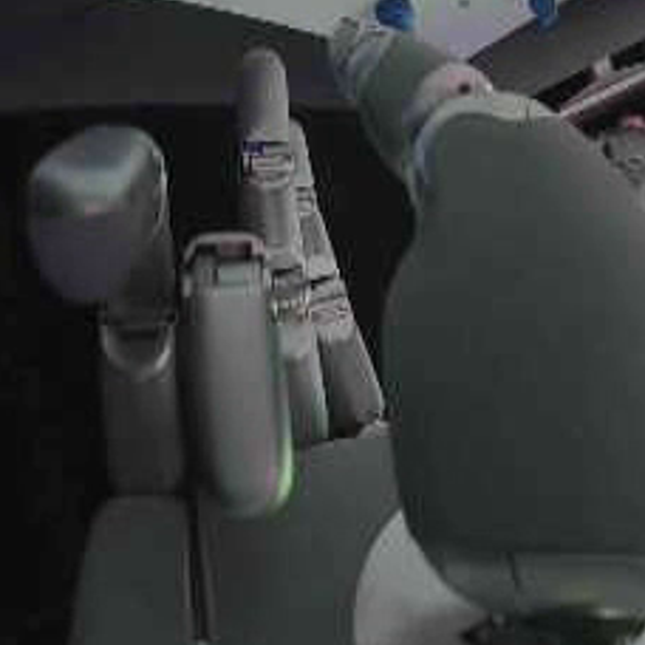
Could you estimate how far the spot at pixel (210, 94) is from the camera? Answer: 22.6 cm, roughly.
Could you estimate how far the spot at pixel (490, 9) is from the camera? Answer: 21.5 cm, roughly.
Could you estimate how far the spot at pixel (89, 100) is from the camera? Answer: 17.6 cm, roughly.
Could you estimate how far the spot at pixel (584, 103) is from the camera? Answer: 122.6 cm, roughly.
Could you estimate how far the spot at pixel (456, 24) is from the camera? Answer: 22.3 cm, roughly.
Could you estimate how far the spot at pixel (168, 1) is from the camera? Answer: 13.4 cm, roughly.
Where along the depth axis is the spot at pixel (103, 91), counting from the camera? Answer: Looks like 17.5 cm.
